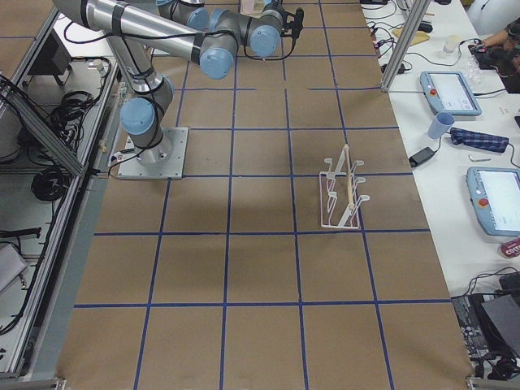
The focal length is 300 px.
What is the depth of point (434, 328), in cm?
90.2
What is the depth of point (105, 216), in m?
1.095
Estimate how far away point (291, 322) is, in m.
0.917
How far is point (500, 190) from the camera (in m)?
1.197
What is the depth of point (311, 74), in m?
1.467
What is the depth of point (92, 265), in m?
1.008
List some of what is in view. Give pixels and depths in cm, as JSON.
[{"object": "black power adapter", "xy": [422, 156], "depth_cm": 128.8}, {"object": "white wire cup rack", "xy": [340, 201], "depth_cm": 111.7}, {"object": "blue cup on desk", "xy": [441, 123], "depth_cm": 129.7}, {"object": "blue plaid folded umbrella", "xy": [458, 136], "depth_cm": 133.0}, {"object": "aluminium frame post", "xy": [413, 24], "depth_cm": 113.0}]
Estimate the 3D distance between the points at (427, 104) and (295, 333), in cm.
123.1
